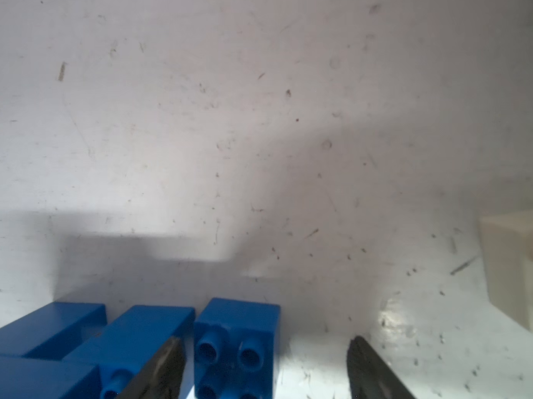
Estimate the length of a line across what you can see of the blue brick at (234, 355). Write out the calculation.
Actual size ≈ 3.1 cm
Endpoints: (194, 355), (278, 357)
Size in the image = √((278 - 194)² + (357 - 355)²) = 84 px
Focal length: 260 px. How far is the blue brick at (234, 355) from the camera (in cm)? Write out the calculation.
Depth = focal length · actual size / size in the image = 260 · 3.1 / 84 = 9.6 cm
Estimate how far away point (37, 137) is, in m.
0.124
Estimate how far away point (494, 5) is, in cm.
8.8
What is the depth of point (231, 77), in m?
0.106
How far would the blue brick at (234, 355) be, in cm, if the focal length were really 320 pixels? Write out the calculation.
Depth = focal length · actual size / size in the image = 320 · 3.1 / 84 = 11.8 cm
